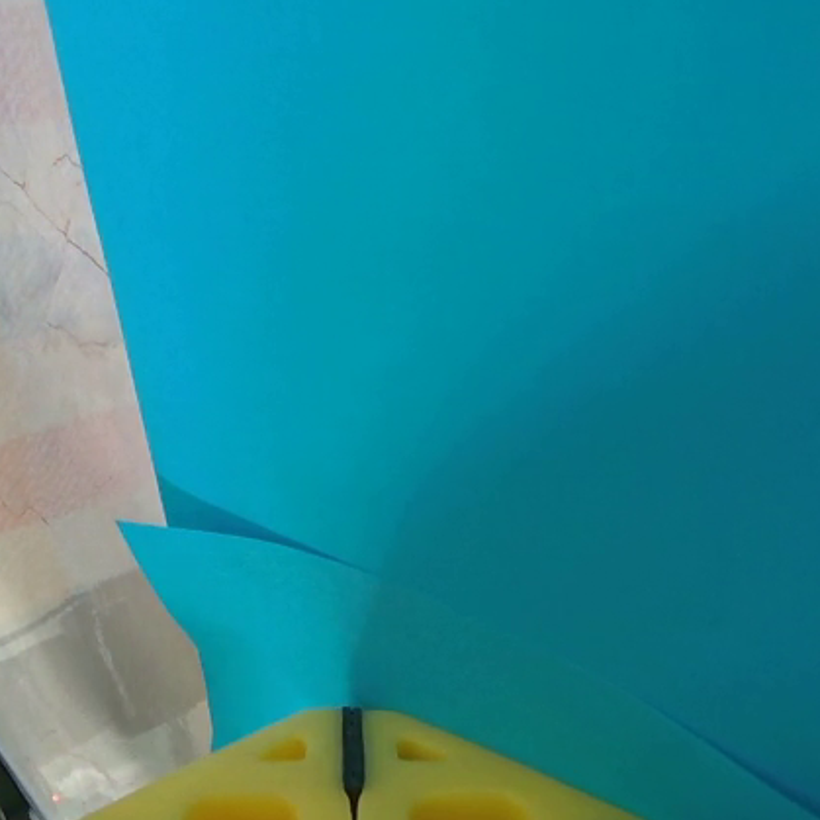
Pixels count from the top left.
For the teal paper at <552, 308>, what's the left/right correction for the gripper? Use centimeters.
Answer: 1.3 right
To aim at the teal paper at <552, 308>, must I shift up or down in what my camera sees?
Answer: up
